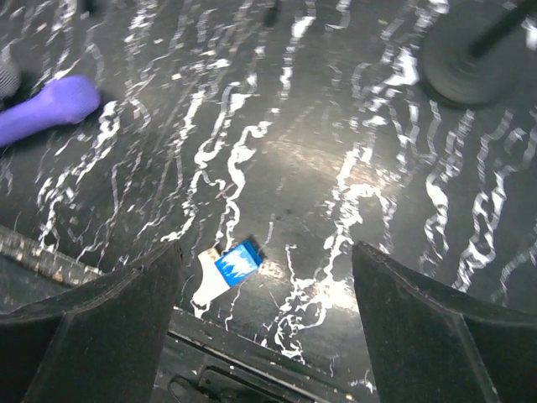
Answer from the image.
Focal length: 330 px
Query: I need to center on the purple microphone seen at (65, 101). Shift left or right?
a) right b) left
Result: b
Query: Tell me whether the jaws would still fall short of the purple microphone seen at (65, 101) once pushed 40 centimeters along their axis.
a) Yes b) No
Result: b
